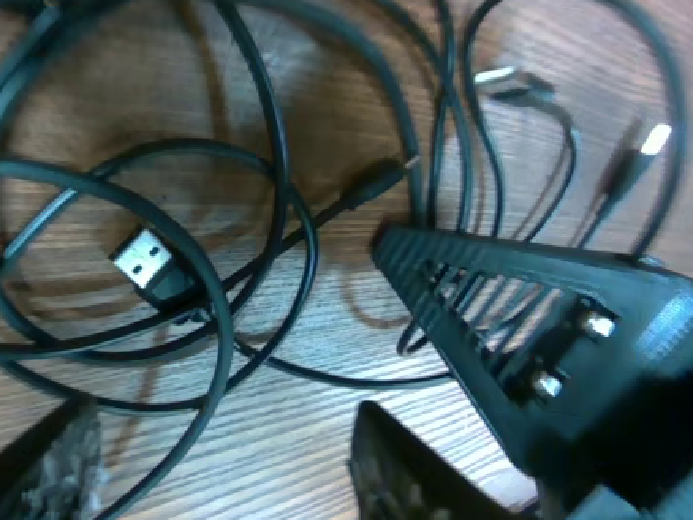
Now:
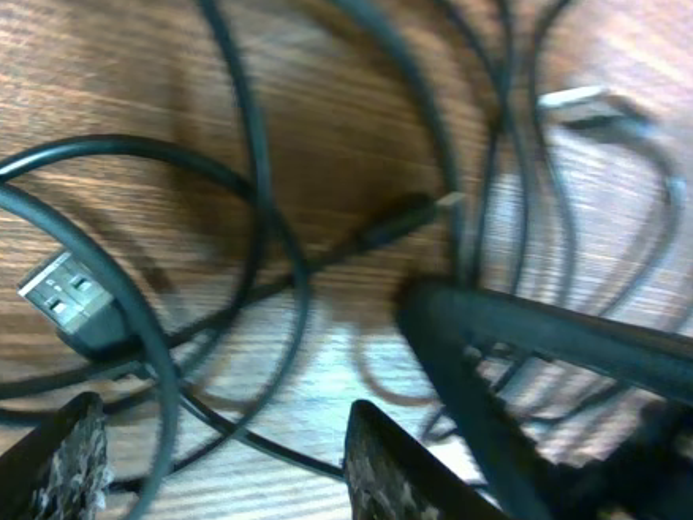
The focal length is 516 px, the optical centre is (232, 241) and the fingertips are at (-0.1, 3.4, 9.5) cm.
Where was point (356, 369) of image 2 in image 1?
[346, 301]
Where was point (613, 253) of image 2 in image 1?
[531, 191]
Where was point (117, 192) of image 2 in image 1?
[176, 178]
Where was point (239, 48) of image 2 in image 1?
[258, 63]
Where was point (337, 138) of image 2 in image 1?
[328, 123]
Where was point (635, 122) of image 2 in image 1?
[542, 91]
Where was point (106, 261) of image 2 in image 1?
[180, 233]
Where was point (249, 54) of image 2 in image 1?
[267, 67]
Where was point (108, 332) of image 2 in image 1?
[173, 288]
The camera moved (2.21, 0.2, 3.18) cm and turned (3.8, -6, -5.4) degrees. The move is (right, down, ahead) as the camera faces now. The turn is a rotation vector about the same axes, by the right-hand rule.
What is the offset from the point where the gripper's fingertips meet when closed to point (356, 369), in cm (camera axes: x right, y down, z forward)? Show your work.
Match in image 1: (346, 301)
Lens distortion: small
Corrected for the turn = (346, 301) rotated by (-3.8, 6, 5.4) degrees = (398, 352)
Parallax in x = 398 - 356 = 42 px
Pixels from centre = 398 - 232 = 166 px
Depth = (focal length * move right - pixels from centre * move ahead) / parallax = (516 * 2.21 - 166 * 3.18) / 42 = (1140.36 - 527.88) / 42 = 612.48 / 42 = 14.6 cm
Right of the camera = (x - centre x) * depth / focal length = (356 - 232) * 14.6 / 516 = 3.5 cm
Down from the camera = (y - centre y) * depth / focal length = (369 - 241) * 14.6 / 516 = 3.6 cm
Offset = (right, down, depth) - fingertips = (3.5, 3.6, 14.6) - (-0.1, 3.4, 9.5) = (3.6, 0.2, 5.1) cm
Between the fingers? no
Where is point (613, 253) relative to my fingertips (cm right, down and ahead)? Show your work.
Match in image 1: (531, 191)
Lens distortion: small
Corrected for the turn = (531, 191) rotated by (-3.8, 6, 5.4) degrees = (609, 256)
Parallax in x = 609 - 613 = -4 px, too small to triangulate
Estimated depth: about 17.7 cm
Right of the camera: about 13.3 cm
Down from the camera: about 0.4 cm
Offset = (right, down, depth) - fingertips = (13.3, 0.4, 17.7) - (-0.1, 3.4, 9.5) = (13.4, -3.0, 8.2) cm
Between the fingers? no
